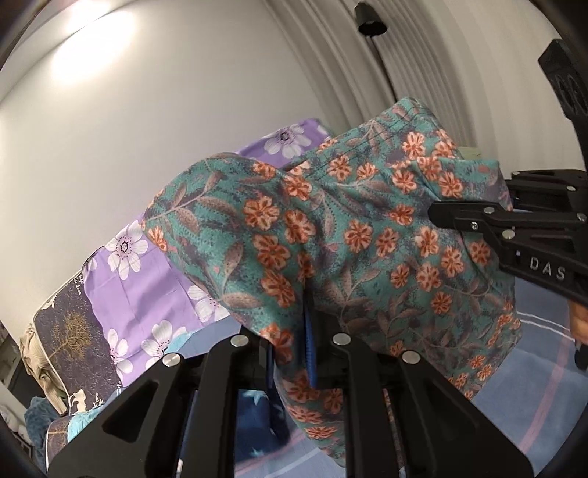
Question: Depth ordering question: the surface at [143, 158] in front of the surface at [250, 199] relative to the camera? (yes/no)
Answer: No

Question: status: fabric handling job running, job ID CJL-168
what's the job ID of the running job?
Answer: The job ID is CJL-168.

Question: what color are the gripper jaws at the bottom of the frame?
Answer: The gripper jaws are black.

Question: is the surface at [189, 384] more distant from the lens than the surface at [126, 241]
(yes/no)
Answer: No

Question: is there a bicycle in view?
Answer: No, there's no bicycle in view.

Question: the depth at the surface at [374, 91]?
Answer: 991 mm

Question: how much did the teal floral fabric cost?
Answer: Can't tell from a photo.

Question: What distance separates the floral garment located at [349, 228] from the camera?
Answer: 121 mm

